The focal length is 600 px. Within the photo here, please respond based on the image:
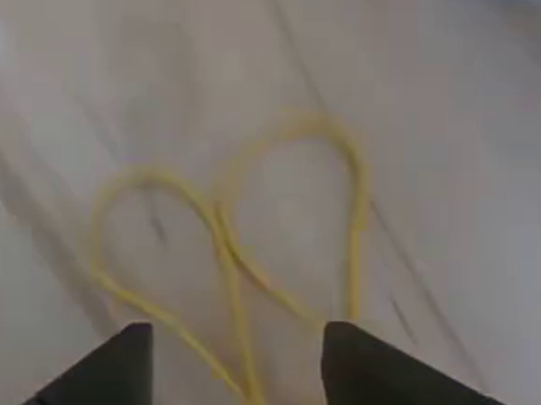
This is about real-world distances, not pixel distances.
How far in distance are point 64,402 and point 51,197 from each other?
64mm

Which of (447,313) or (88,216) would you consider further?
(447,313)

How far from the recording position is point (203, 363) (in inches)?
5.13

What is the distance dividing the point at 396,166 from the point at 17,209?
8.7 centimetres

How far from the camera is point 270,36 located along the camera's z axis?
142 mm

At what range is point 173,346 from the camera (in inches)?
5.06

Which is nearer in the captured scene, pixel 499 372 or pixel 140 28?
pixel 140 28

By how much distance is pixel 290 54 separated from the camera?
14.3 cm

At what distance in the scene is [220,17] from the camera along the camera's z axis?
139 mm

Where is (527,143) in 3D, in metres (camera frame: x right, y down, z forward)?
(0.062, -0.014, 0.161)

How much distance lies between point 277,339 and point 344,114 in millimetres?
54

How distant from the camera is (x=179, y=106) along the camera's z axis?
13.4 cm

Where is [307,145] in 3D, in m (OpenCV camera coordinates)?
(0.008, -0.013, 0.142)

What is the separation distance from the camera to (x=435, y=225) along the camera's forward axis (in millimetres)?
151

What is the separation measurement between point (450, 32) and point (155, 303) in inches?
3.81

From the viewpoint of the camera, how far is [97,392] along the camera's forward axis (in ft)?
0.238

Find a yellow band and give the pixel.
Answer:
[235,275]
